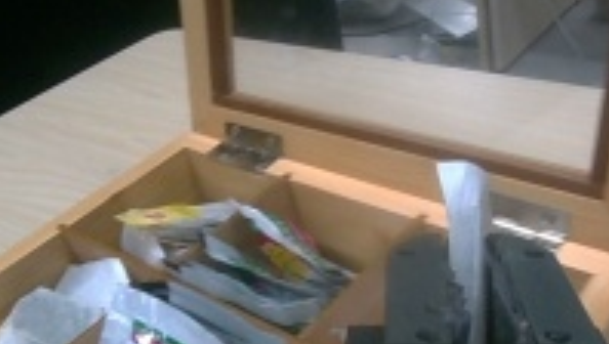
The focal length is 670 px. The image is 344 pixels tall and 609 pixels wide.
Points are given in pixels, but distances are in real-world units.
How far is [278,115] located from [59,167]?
268mm

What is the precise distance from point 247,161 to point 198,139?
3.7 cm

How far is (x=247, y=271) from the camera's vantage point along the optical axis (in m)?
0.241

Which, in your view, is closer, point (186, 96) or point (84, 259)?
point (84, 259)

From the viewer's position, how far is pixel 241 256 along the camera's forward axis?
25.8 cm

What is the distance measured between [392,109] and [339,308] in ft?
0.312

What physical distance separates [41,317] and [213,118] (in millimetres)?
119

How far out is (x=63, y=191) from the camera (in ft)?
1.582

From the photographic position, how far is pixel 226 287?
0.229 metres

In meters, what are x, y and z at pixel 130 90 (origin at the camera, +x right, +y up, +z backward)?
(-0.144, 0.067, -0.604)

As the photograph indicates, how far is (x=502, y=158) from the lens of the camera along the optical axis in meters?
0.231

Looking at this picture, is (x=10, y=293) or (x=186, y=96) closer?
(x=10, y=293)

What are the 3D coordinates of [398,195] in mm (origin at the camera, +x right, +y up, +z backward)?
(37, -9, -259)

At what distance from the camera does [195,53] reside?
331mm

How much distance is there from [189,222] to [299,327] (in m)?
0.093

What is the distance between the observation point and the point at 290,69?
0.315 metres

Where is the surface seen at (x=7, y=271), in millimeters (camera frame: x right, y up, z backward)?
(-117, -41, -283)

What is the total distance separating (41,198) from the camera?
48.3 centimetres

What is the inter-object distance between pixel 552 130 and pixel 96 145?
1.263 feet

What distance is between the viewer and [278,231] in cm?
25.7
